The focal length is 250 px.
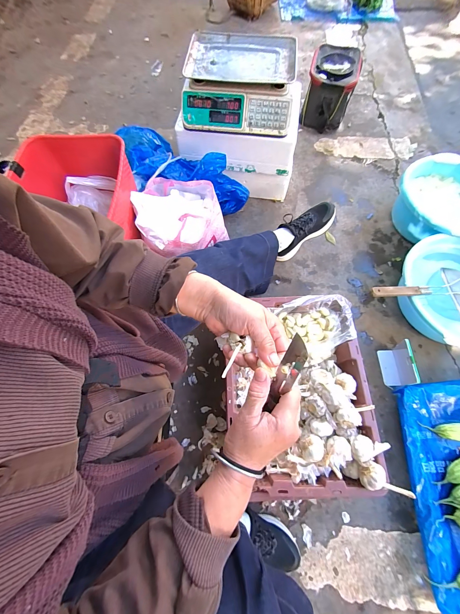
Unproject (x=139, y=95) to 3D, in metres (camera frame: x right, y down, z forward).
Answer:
(-0.471, -1.100, 1.277)

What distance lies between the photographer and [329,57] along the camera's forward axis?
3.391 ft

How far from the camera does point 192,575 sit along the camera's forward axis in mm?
214

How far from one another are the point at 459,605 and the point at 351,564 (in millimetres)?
213

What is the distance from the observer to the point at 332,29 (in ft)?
4.737

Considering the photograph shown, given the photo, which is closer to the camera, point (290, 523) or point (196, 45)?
point (290, 523)

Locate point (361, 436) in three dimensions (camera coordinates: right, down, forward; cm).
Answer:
(29.9, 29.5, 55.8)

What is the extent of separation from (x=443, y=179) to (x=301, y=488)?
1.142 m

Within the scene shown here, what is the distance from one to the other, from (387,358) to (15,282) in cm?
90.2

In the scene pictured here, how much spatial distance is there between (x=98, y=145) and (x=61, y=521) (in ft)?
2.644

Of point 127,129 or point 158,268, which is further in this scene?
point 127,129

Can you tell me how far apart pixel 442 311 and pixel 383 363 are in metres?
0.261

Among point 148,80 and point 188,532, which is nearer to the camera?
point 188,532

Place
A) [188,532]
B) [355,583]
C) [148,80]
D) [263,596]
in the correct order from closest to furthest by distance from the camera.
[188,532] < [263,596] < [355,583] < [148,80]

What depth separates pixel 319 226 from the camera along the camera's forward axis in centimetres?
80.3

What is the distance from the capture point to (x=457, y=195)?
2.944 feet

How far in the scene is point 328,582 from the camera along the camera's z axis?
59.0 cm

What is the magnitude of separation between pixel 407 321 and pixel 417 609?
0.716m

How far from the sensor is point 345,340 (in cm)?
64.7

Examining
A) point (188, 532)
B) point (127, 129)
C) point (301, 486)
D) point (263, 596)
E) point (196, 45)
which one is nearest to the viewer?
point (188, 532)

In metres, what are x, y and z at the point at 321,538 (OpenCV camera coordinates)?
(0.230, 0.584, 0.621)

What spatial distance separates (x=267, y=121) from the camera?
0.733 m

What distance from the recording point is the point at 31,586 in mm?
142
